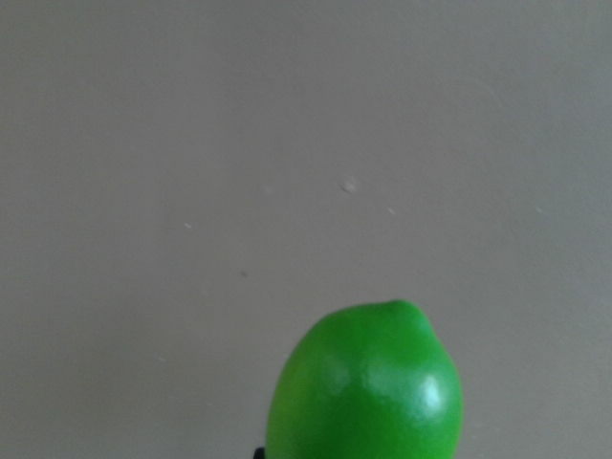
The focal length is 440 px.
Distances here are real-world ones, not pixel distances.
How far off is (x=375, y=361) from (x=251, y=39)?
0.142 metres

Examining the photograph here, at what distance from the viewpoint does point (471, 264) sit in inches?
7.34

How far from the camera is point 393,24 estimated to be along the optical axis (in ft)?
0.587

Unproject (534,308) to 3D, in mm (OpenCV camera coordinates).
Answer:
(95, 34, 186)

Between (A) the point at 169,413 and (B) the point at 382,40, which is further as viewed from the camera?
(A) the point at 169,413

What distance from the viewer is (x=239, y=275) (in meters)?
0.197

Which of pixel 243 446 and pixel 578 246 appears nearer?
pixel 578 246

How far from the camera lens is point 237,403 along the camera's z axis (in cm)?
20.4

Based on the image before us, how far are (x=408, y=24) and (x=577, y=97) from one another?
0.073 meters

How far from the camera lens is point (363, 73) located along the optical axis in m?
0.182

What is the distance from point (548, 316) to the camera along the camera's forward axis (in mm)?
185

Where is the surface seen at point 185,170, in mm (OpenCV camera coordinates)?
(-53, -25, 195)

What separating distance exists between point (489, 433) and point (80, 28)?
25.1 centimetres

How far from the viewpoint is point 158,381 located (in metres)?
0.207

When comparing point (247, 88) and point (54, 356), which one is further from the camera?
point (54, 356)

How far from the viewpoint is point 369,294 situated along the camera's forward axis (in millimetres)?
192

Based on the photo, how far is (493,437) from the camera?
0.632 feet

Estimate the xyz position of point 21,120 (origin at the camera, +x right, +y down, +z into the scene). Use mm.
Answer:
(-130, -49, 200)

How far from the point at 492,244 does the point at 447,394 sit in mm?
92

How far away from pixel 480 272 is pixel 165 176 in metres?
0.142

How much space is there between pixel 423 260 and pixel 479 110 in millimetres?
66
